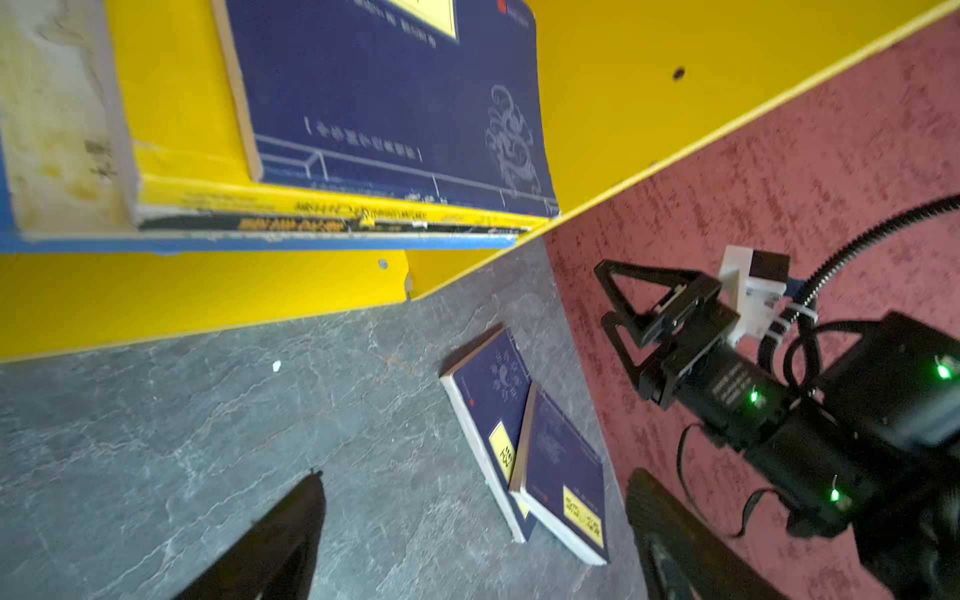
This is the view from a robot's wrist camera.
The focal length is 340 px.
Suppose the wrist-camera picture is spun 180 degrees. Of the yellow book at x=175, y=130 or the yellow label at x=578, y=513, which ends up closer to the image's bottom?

The yellow book

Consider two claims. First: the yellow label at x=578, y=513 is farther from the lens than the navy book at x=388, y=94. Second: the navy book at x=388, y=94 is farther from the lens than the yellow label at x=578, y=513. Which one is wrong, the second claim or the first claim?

The second claim

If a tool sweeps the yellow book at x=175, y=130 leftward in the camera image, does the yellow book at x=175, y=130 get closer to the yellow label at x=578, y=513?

No

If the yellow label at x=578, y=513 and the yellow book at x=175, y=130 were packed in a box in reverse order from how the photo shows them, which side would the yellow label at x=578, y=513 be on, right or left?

Left

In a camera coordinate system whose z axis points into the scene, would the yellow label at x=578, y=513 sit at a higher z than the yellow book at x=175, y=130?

Yes

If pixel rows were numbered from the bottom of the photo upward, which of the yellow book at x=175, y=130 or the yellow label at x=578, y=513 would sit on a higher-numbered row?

The yellow book

